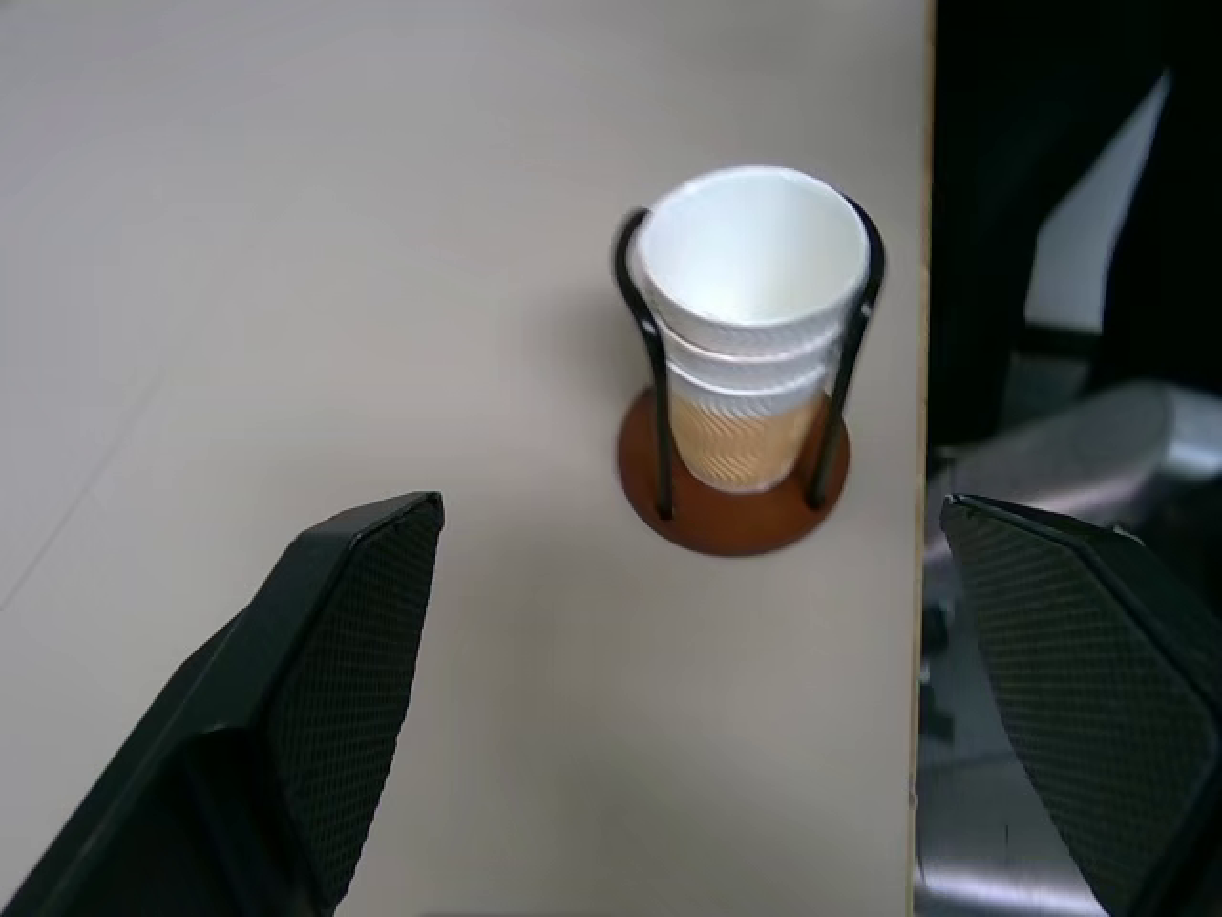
<question>Give your best guess for how wide the top cup is. Use centimeters. Roughly is fine.</question>
<answer>7 cm.</answer>
<question>What's the depth of the top cup in this frame? Use centimeters. Roughly is fine.</question>
<answer>26 cm.</answer>
<question>Estimate the distance between the camera and the holder. Use centimeters. Roughly is fine.</question>
<answer>33 cm.</answer>
